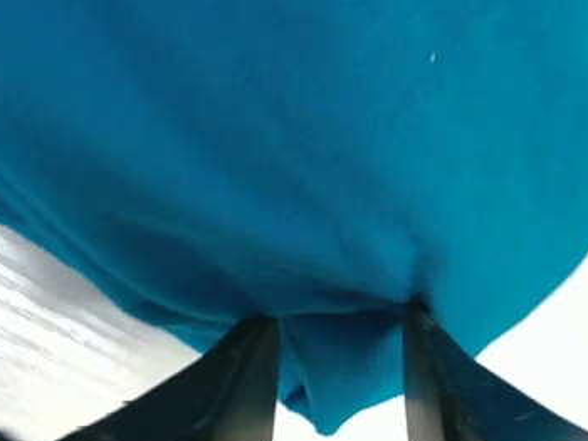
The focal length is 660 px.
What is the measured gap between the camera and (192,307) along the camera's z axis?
133mm

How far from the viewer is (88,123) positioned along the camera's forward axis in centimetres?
11.0

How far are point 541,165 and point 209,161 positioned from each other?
0.082m

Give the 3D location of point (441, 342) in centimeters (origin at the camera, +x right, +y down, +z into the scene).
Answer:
(2.6, 2.2, 11.5)

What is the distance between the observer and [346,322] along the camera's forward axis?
0.147 metres

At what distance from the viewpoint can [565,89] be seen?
0.477 ft

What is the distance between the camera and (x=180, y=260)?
0.127 metres

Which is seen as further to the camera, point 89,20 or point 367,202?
point 367,202

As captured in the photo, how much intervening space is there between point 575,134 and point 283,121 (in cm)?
7.6

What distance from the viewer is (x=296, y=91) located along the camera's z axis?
0.122m

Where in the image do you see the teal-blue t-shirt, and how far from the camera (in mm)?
[343, 54], 121 mm

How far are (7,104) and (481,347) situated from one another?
0.434 feet

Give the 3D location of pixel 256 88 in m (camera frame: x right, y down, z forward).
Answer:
(-0.007, -0.024, 0.119)

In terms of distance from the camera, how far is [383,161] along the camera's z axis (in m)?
0.134

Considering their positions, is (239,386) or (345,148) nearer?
(239,386)

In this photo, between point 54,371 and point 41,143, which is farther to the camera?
point 54,371

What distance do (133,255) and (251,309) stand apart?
27 millimetres

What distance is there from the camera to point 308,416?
157mm
